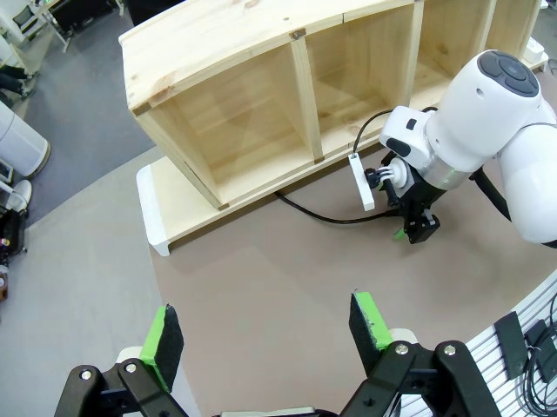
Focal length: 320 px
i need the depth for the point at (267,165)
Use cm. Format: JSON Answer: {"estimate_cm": 56.8}
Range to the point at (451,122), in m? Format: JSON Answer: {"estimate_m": 0.279}
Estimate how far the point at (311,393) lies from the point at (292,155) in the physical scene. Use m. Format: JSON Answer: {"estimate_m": 0.417}
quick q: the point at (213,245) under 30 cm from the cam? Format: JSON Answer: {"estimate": false}
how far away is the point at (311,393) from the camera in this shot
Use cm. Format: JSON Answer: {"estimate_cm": 46.3}
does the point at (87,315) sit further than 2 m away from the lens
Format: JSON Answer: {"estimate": false}
